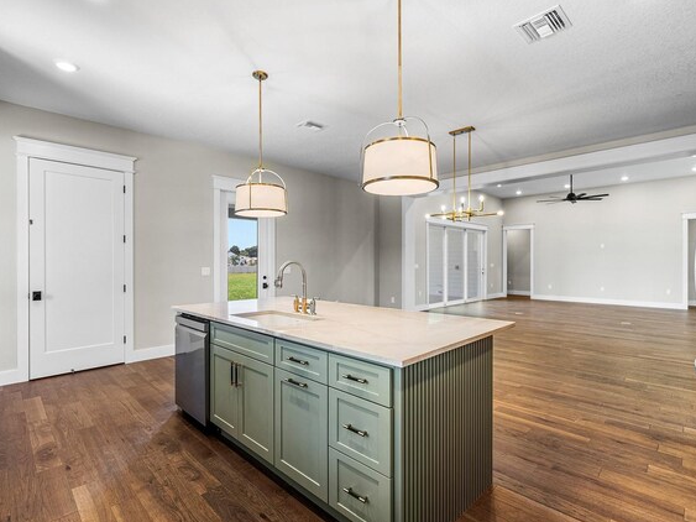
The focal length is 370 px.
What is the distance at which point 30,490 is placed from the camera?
2.06 m

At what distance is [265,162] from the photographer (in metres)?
6.04

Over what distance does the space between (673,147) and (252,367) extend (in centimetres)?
566

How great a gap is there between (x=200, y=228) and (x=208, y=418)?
323cm

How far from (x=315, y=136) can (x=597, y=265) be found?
943 centimetres

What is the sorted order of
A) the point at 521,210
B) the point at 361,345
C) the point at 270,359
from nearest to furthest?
the point at 361,345 → the point at 270,359 → the point at 521,210

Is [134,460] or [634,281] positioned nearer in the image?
[134,460]

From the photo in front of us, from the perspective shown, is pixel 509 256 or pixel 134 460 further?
pixel 509 256

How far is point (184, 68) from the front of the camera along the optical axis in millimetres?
3199

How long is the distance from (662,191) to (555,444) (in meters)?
10.00

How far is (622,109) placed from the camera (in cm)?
410

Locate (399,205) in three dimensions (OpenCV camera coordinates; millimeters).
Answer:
(1081, -1139, 7865)

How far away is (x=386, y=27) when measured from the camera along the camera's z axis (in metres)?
2.67

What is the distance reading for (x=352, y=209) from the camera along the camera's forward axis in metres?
7.58

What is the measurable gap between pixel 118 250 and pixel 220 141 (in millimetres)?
1917

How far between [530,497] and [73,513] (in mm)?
2401

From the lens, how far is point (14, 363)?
385cm

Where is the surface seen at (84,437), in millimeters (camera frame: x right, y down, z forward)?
(-1914, 1282, 2681)

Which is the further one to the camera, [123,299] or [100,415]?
[123,299]

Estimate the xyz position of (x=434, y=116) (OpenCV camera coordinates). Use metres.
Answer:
(0.99, -1.64, 4.34)

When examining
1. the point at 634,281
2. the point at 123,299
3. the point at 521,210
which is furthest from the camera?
the point at 521,210

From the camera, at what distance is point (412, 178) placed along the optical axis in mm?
1839

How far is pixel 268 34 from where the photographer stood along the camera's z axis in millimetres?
2742
